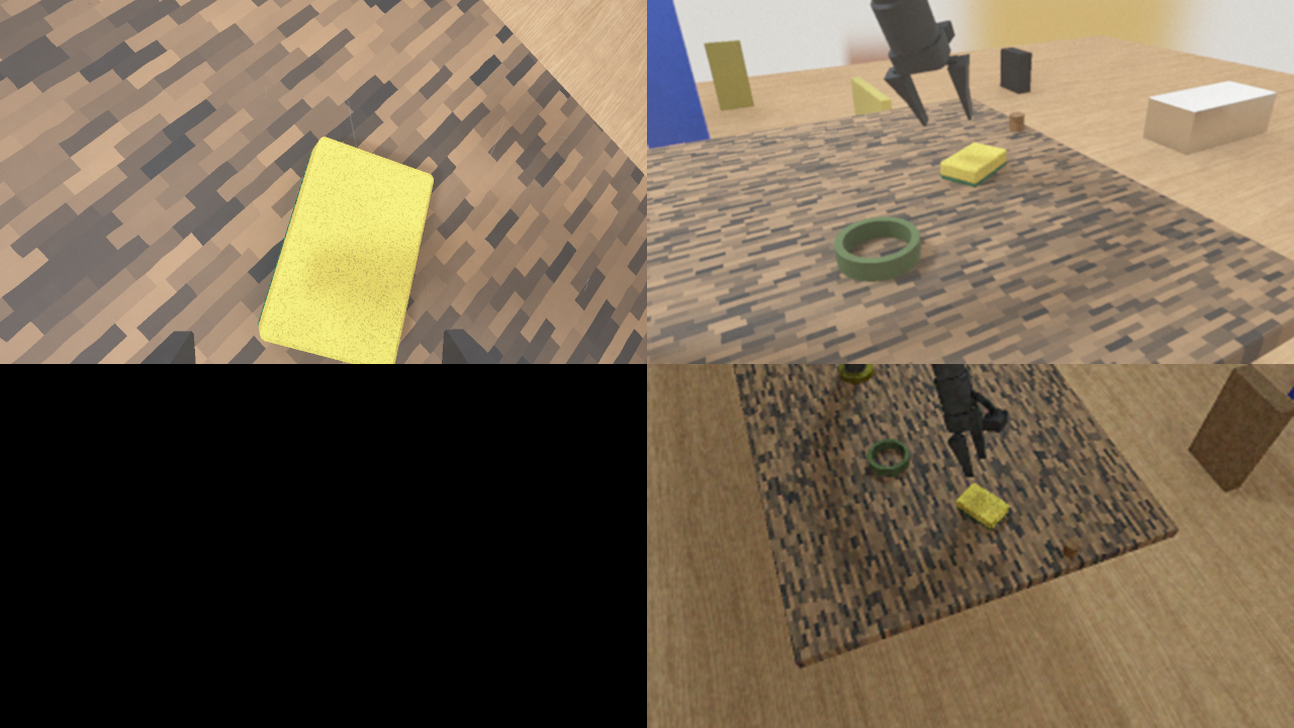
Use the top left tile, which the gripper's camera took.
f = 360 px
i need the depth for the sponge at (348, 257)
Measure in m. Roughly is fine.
0.17 metres, roughly.

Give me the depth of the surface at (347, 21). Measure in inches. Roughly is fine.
The camera is 9 inches from the surface at (347, 21).

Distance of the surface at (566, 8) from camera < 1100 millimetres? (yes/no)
no

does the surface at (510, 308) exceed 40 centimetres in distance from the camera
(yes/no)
no

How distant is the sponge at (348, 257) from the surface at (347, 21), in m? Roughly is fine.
They're about 0.15 metres apart.

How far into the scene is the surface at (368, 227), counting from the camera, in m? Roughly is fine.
Looks like 0.17 metres.

